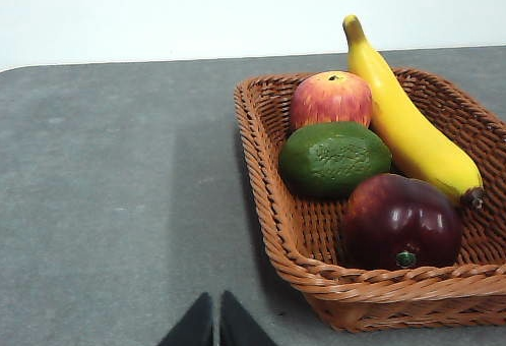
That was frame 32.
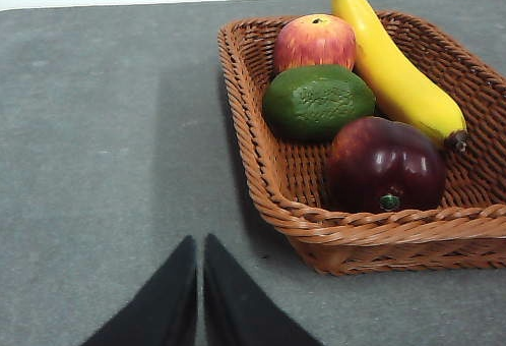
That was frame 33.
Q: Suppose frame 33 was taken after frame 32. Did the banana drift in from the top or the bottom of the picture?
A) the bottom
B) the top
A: A
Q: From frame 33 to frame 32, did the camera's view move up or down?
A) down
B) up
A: B
